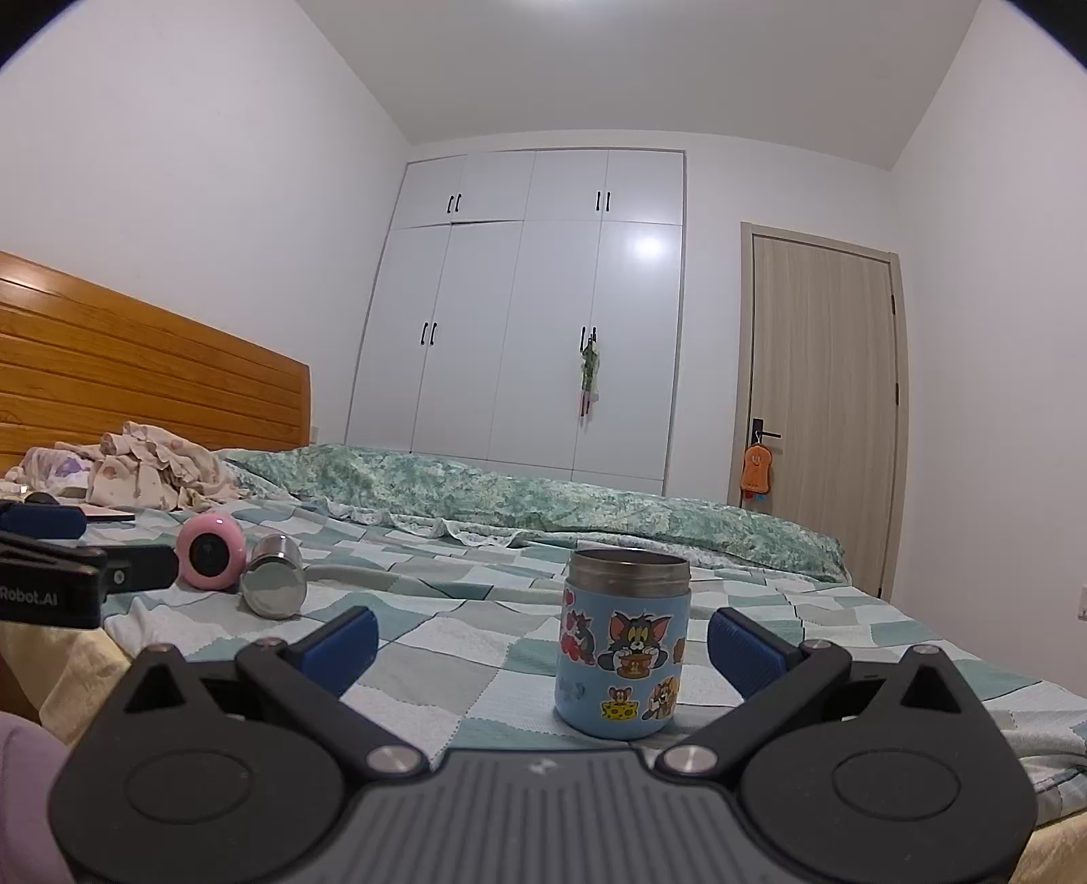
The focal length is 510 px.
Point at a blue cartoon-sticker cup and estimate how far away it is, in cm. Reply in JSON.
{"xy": [622, 647], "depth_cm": 27.7}
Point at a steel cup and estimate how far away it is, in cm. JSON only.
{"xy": [274, 576], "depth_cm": 41.3}
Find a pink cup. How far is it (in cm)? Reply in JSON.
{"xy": [211, 551], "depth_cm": 43.1}
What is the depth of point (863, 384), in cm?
207.7
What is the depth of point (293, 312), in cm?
207.2
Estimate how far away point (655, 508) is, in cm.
117.1
